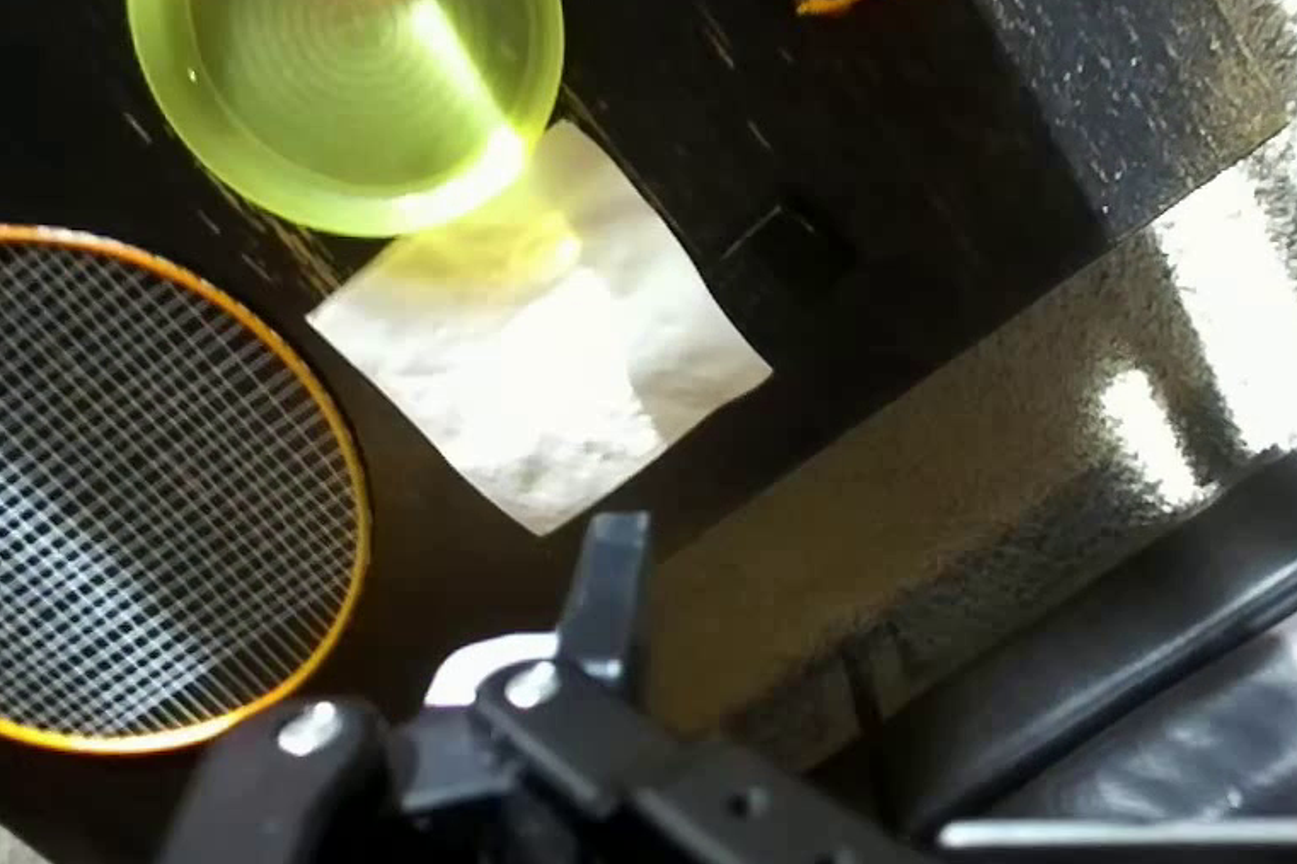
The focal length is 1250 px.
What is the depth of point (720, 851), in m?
0.086
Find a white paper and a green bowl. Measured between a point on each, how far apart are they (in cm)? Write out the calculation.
White paper: at (544, 367), depth: about 62.7 cm
Green bowl: at (345, 9), depth: about 55.6 cm
Offset across the image: about 17.4 cm
Depth offset = 62.7 - 55.6 = 7.1 cm
Straight-line distance = sqrt(offset across the image^2 + depth offset^2) = sqrt(17.4^2 + 7.1^2) = 18.8 cm
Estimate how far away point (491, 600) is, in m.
0.681
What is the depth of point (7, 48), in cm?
56.5
